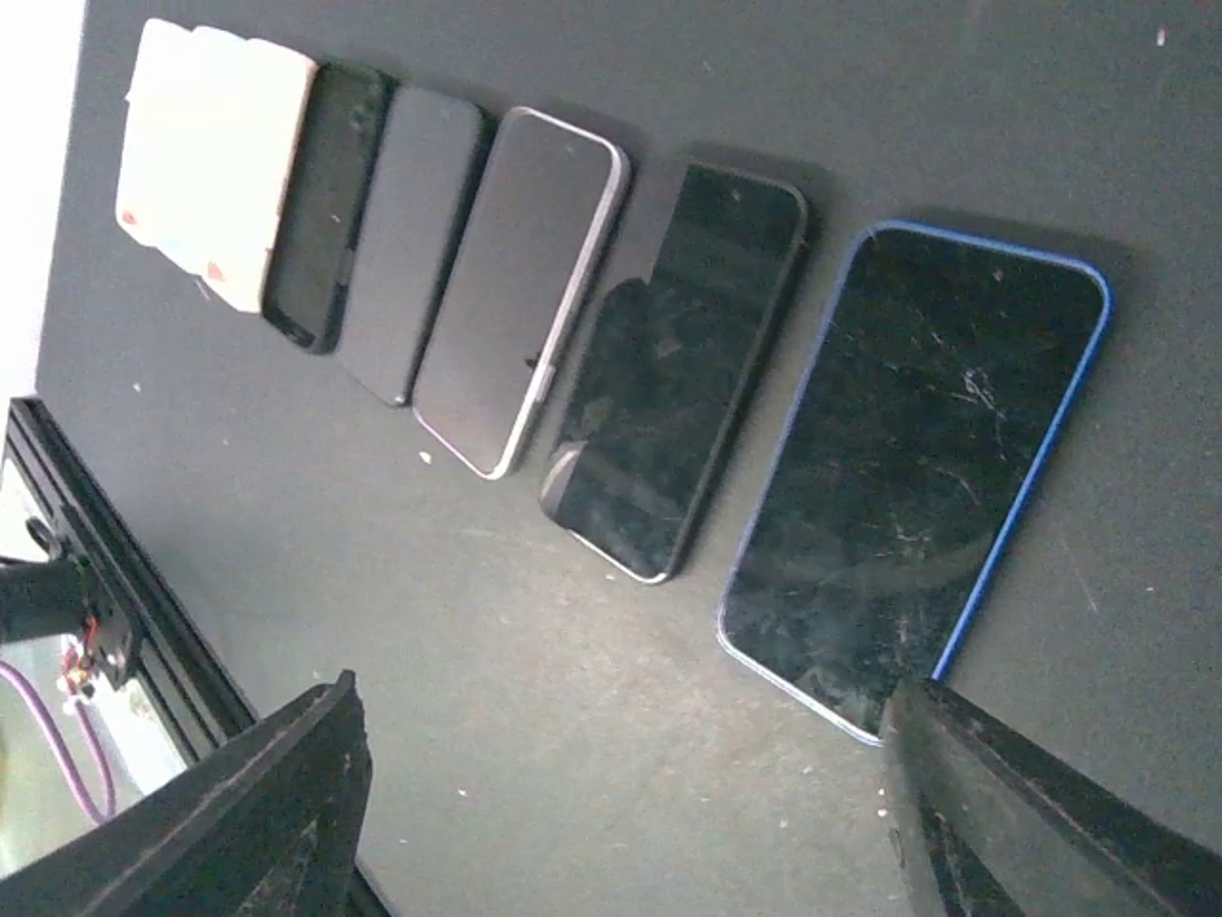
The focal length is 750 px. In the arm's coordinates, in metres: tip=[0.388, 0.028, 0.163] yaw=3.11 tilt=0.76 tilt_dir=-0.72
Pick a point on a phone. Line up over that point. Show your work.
Phone: at (961, 339)
Spot straight below the gripper: (928, 576)
Error right in the image ≈ 0.009 m
Error up in the image ≈ 0.067 m
Image right, in the arm's axes = (cos(yaw), sin(yaw)) = (cos(3.11), sin(3.11)) = (-1.000, 0.032)
Image up, in the arm's axes = (-sin(yaw), cos(yaw)) = (-0.032, -1.000)
Move = error right × image right + error up × image up = 0.009 × (-1.000, 0.032) + 0.067 × (-0.032, -1.000) = (-0.011, -0.067) m
Target = tip + move = (0.388, 0.028) + (-0.011, -0.067) = (0.377, -0.039) m
Distance to move = √((-0.011)² + (-0.067)²) = 0.068 m
Lined up already (within 0.02 m)? 0.068 ≥ 0.02, so no
